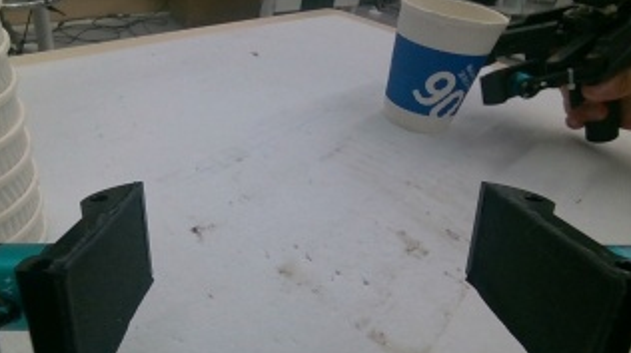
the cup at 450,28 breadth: 0.063 meters
